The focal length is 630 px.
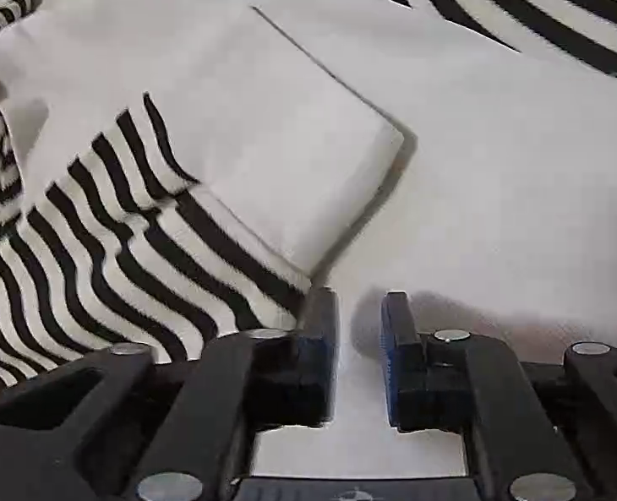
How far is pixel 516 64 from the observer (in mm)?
176

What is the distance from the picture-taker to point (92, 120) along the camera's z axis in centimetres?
27.0

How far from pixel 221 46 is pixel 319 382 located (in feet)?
0.570

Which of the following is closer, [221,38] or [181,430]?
[181,430]

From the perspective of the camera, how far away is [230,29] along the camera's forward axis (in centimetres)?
23.5

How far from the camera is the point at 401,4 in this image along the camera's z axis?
199 mm

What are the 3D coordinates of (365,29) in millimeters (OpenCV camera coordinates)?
(19, -75, 206)

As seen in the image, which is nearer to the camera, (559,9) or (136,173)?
(559,9)

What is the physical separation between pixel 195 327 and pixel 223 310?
0.013 metres

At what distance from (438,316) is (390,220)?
34mm

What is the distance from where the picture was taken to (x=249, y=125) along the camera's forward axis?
0.220 m

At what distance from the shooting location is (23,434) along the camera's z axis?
6.9cm

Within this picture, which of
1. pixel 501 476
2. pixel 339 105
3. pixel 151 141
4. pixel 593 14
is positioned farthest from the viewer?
pixel 151 141

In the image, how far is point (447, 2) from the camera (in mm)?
185

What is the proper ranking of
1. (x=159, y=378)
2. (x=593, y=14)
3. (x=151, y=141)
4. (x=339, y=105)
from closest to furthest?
(x=159, y=378) < (x=593, y=14) < (x=339, y=105) < (x=151, y=141)

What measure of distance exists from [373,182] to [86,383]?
0.407 feet

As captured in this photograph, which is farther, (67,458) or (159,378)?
(159,378)

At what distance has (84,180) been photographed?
0.247 meters

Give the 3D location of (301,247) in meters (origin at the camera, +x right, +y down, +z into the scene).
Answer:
(-0.002, -0.001, 0.197)

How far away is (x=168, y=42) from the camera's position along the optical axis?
25.3cm

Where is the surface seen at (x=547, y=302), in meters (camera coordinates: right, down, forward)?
(0.063, 0.015, 0.161)

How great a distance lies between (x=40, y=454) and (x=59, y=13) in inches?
10.84

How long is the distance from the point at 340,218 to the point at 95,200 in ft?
0.351
